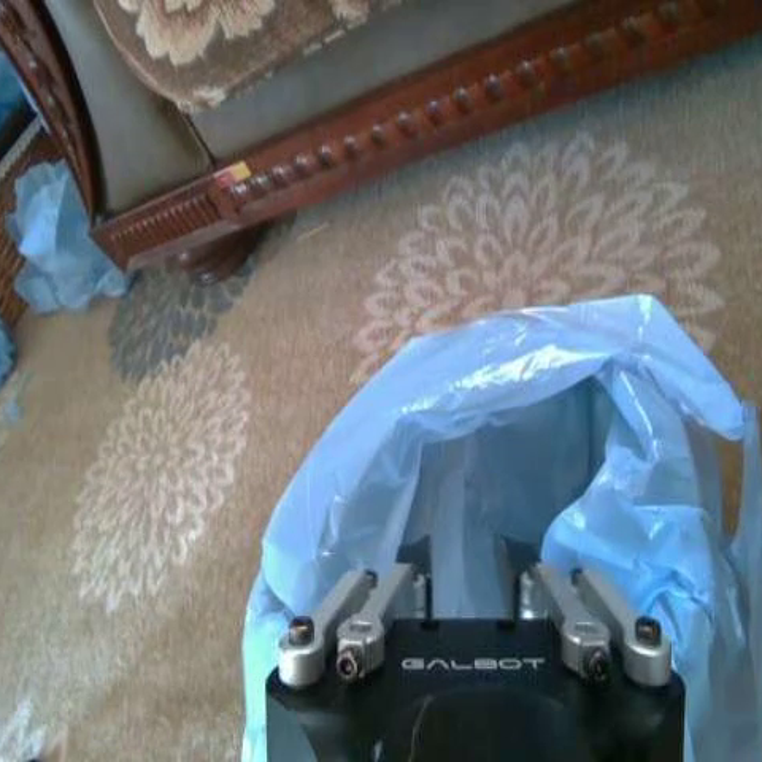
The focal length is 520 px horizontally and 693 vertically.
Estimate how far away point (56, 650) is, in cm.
68.1
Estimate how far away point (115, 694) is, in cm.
61.6
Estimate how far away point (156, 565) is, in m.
0.684
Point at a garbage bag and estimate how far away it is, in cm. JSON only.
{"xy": [65, 270], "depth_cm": 97.0}
